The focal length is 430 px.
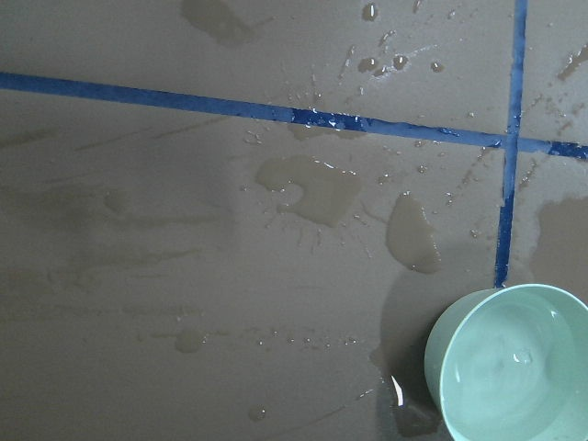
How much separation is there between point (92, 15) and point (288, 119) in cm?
13.4

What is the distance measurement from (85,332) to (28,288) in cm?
4.2

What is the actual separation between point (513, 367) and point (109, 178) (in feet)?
0.978

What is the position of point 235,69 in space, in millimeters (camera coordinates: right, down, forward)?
(-38, -99, 274)

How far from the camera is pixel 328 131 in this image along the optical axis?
0.936ft

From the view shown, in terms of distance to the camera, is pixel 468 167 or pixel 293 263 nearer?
pixel 293 263

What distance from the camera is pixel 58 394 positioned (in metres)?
0.259

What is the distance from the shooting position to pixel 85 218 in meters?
0.260

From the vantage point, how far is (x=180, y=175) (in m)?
0.270

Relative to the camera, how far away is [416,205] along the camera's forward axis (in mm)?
297

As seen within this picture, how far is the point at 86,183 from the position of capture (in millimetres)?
260

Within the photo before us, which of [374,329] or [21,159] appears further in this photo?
[374,329]

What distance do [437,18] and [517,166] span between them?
0.120 meters

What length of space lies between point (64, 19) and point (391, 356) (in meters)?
0.300

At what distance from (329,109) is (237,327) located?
0.156 m

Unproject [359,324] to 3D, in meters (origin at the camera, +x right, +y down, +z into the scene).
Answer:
(0.045, 0.069, 0.292)

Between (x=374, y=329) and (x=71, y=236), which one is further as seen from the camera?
(x=374, y=329)

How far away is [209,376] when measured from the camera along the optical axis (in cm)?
27.5

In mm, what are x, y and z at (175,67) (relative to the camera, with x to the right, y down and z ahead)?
(-75, -97, 268)

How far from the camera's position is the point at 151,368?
26.9 centimetres

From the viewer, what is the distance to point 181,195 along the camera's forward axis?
27.0 centimetres
